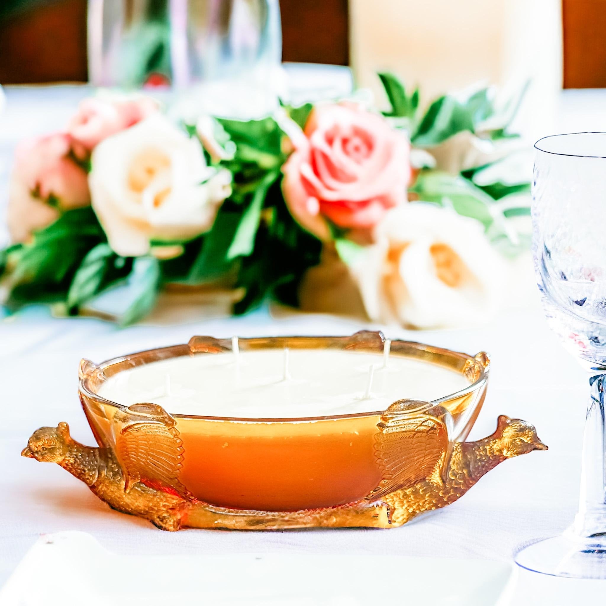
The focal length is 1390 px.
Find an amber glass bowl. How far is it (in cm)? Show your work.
Pixel: (285, 443)
Endpoints: (97, 440), (476, 416)
Span in pixels = √((476 − 97)² + (440 − 416)²) = 380 px
Real span ≈ 14.4 cm
Depth = focal length × real span / span in pixels = 1390 × 14.4 / 380 = 52.7 cm
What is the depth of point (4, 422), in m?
0.675
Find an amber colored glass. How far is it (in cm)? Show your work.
Pixel: (284, 448)
Endpoints: (26, 455), (542, 444)
Span in pixels = √((542 − 26)² + (455 − 444)²) = 516 px
Real span ≈ 19.8 cm
Depth = focal length × real span / span in pixels = 1390 × 19.8 / 516 = 53.3 cm
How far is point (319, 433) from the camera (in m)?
0.515
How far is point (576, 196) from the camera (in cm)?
51.9
